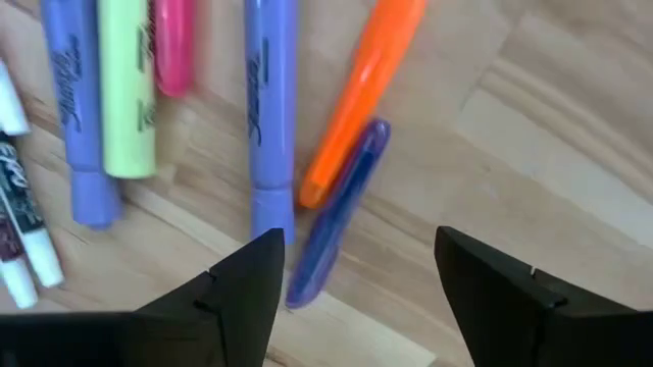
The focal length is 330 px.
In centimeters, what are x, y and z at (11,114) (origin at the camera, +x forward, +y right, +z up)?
(14.0, -13.6, 3.0)

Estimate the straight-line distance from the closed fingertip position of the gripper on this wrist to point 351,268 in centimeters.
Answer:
3.7

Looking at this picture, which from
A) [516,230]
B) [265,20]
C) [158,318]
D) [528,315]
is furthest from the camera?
[516,230]

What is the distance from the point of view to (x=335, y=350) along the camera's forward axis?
0.157 metres

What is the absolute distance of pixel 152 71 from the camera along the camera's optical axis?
12.1cm

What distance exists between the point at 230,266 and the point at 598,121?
12.4cm

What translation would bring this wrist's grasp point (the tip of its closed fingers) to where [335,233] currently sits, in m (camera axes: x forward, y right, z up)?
(0.023, -0.010, -0.001)

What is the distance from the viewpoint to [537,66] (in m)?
0.108

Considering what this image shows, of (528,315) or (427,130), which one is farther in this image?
(427,130)

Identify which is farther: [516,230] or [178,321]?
[516,230]

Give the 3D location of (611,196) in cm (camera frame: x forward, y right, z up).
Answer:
(11.6, 9.8, -0.4)

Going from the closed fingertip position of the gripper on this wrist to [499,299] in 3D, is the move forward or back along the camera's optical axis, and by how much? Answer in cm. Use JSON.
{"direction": "back", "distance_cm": 3.7}

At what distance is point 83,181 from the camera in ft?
0.437

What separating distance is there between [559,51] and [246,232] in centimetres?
13.4

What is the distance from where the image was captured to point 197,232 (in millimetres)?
151

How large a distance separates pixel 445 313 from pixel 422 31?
112mm

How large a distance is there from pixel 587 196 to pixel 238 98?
133 millimetres

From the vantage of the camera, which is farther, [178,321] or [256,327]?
[256,327]

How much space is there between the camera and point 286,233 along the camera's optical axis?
130 millimetres

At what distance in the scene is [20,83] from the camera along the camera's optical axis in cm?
14.3

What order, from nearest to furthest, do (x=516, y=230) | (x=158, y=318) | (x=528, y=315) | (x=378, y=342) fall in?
(x=158, y=318) < (x=528, y=315) < (x=516, y=230) < (x=378, y=342)

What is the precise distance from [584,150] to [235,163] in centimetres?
12.9

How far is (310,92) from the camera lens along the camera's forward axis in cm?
12.2

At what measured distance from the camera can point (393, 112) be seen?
0.120 meters

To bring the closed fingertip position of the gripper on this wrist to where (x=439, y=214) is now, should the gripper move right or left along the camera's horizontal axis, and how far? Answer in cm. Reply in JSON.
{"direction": "right", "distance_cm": 3.1}

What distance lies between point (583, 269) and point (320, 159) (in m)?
0.108

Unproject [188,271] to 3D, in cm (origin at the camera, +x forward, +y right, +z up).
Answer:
(15.8, -6.9, -4.2)
